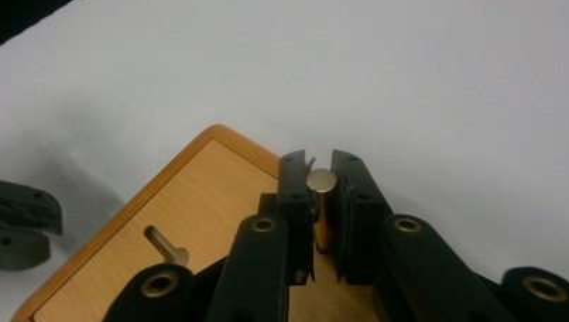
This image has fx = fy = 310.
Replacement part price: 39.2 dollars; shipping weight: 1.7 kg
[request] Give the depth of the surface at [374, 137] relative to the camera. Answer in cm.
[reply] 16 centimeters
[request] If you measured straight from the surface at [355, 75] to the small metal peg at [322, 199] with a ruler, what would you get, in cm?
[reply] 12 centimeters
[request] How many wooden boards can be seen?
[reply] One
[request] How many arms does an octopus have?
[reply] Eight
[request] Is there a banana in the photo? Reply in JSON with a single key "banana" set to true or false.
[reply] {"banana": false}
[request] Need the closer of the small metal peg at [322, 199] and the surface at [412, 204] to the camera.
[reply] The small metal peg at [322, 199]
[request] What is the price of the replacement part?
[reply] 39.2 dollars
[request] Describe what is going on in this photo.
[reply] A black gripper is holding a round-topped metal peg between its two fingers. Below it is a light brown wooden board with rounded corners on a plain pale surface. Another black gripper part shows at the left edge.
